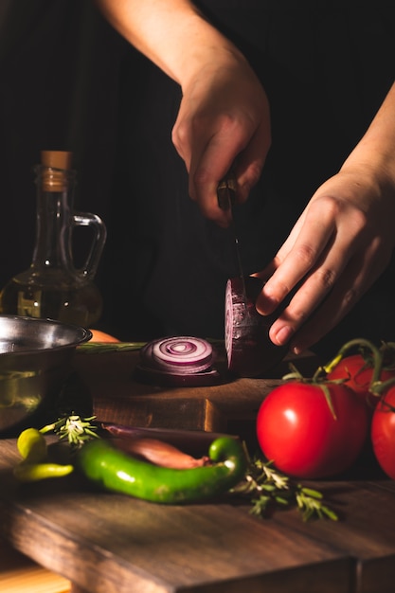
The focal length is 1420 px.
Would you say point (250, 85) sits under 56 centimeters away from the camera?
No.
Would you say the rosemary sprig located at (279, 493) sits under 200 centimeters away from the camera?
Yes.
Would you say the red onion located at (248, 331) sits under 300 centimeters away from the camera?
Yes.
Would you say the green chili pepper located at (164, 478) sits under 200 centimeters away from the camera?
Yes.
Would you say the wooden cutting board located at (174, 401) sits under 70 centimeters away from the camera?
No.
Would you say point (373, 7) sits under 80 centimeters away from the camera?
No.
